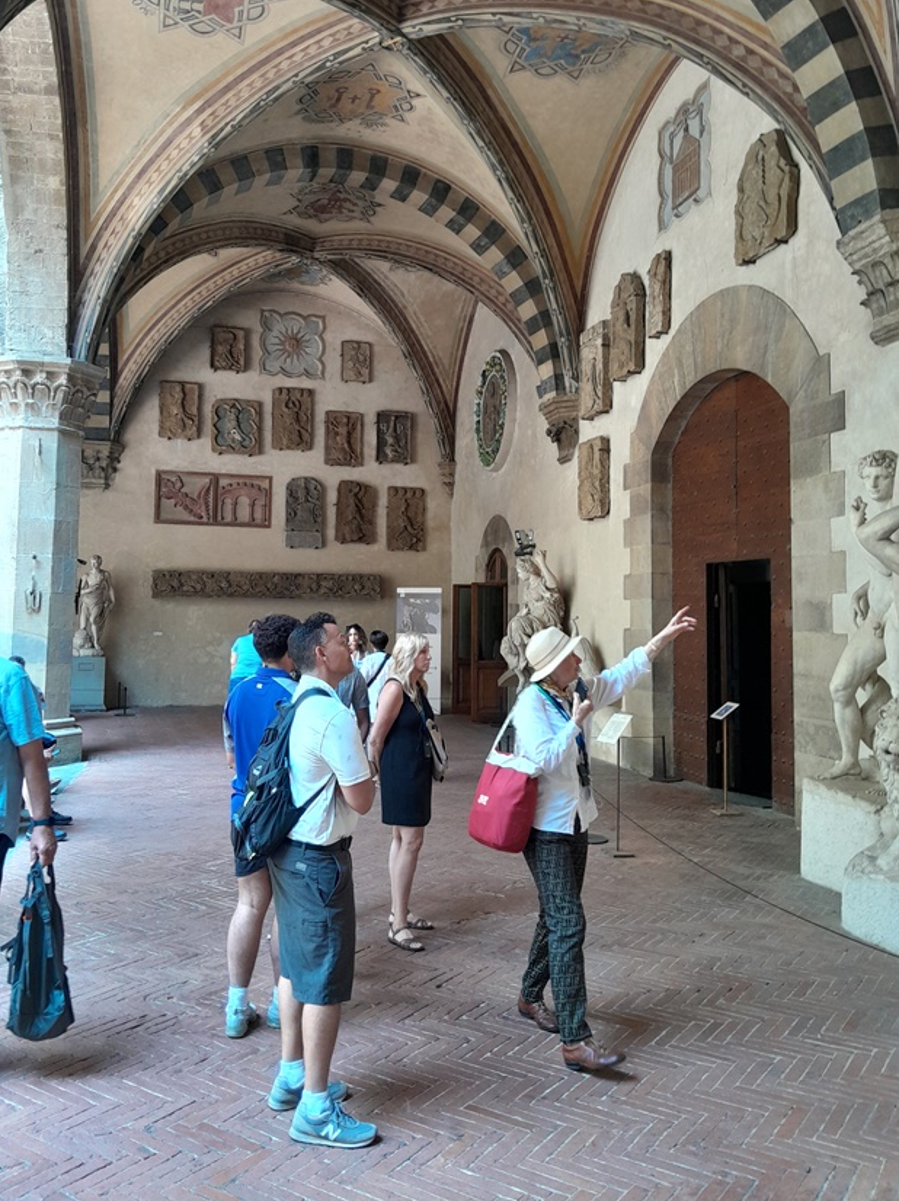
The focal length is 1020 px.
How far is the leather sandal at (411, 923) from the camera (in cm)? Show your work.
Edges: (388, 931), (435, 927)
Physical span ≈ 25.8 cm
Apparent span = √((435 − 388)² + (931 − 927)²) = 47 px
Depth = focal length × physical span / apparent span = 1020 × 25.8 / 47 = 559.9 cm
